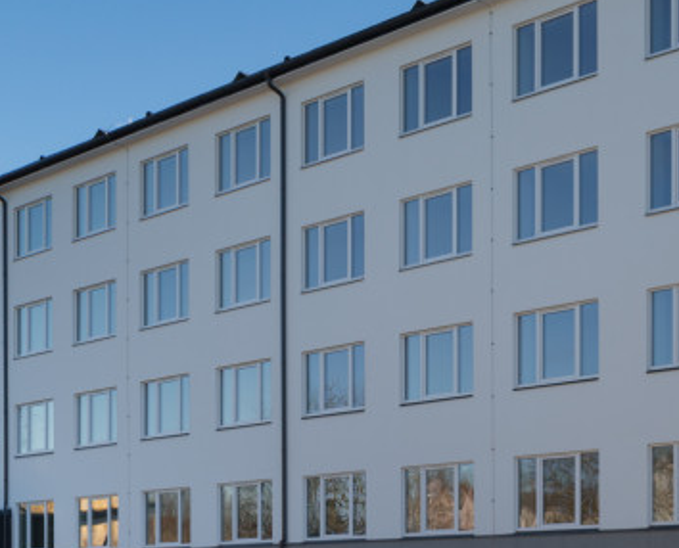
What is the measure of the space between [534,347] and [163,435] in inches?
563

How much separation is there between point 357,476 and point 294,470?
2342 mm

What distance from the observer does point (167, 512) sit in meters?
45.4

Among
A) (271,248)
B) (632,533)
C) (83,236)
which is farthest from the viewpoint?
(83,236)

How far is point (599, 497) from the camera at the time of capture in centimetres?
3256

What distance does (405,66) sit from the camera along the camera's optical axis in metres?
38.3

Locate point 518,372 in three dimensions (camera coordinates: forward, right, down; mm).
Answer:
(34595, 3602, 1976)

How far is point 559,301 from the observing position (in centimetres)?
3367

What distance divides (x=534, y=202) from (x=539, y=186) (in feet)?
1.12

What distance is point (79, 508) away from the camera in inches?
1931

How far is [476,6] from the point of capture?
36212mm

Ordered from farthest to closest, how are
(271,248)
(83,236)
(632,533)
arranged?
(83,236)
(271,248)
(632,533)

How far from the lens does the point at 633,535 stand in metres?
31.8

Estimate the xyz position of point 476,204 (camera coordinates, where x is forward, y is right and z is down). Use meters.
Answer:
(35.78, 2.86, -1.46)

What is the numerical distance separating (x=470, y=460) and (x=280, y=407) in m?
6.88

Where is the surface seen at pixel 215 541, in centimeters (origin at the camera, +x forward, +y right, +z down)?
(4332, -306, 662)

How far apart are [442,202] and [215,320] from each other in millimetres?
8983

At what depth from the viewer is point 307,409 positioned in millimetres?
40244

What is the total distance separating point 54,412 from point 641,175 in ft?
77.8

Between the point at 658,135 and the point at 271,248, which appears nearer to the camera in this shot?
the point at 658,135

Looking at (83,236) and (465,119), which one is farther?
(83,236)

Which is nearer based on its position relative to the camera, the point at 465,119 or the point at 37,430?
the point at 465,119

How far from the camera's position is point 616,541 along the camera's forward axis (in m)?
32.1
